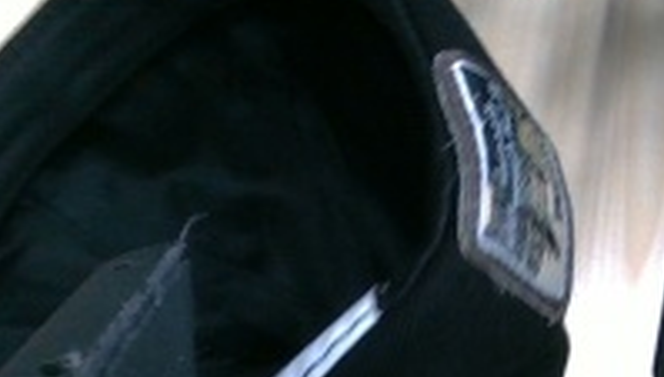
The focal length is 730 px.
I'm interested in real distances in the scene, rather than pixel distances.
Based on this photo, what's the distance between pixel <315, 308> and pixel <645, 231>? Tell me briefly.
distance from pixel <315, 308> to pixel <645, 231> is roughly 121 mm
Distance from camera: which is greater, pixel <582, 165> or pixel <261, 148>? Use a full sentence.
Comparing pixel <261, 148> and pixel <582, 165>, the more distant object is pixel <582, 165>.
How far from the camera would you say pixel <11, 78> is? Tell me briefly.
The range from the camera to pixel <11, 78> is 213 mm.
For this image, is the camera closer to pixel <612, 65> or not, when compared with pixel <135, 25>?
No.
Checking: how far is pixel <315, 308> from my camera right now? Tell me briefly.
The scene depth at pixel <315, 308> is 219 mm.
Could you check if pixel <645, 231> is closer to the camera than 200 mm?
No.
